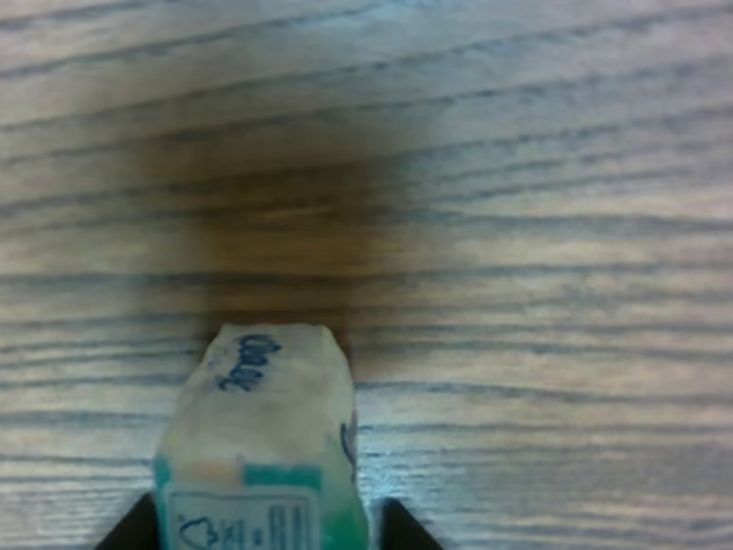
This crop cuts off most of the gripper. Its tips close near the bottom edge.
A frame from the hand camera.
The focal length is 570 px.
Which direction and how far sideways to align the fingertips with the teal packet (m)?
left 0.003

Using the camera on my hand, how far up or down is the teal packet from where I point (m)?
up 0.018

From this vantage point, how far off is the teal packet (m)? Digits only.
0.072

